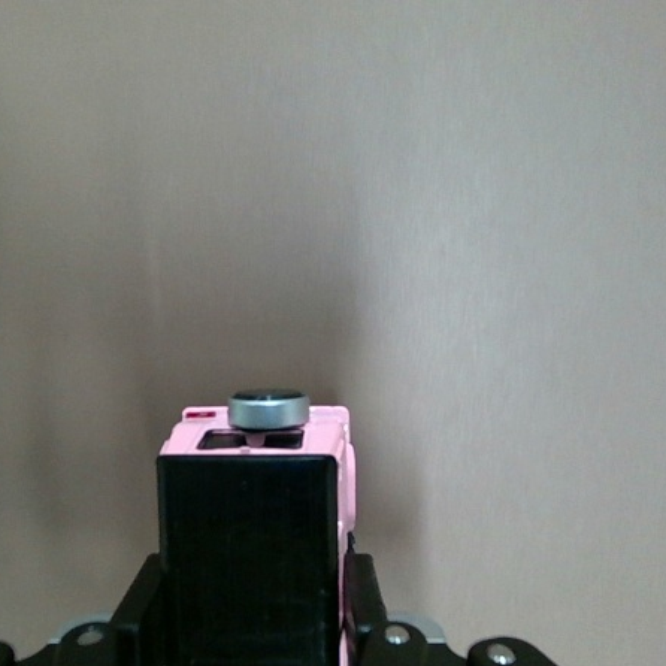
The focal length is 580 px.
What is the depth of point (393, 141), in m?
0.170
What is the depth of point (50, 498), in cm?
18.5
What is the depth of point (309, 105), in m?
0.170
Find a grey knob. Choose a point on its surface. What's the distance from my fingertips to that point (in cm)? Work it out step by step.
Where the fingertips would meet: pixel (258, 583), depth ≈ 16.4 cm
Grey knob: pixel (268, 409), depth ≈ 13.9 cm
Forward = object depth − fingertip depth = 13.9 − 16.4 = -2.5 cm
Right of the fingertips ≈ 0.4 cm
Down from the fingertips ≈ -5.1 cm
Distance = √(forward² + right² + down²) = √((-2.5)² + 0.4² + (-5.1)²) = 5.7 cm
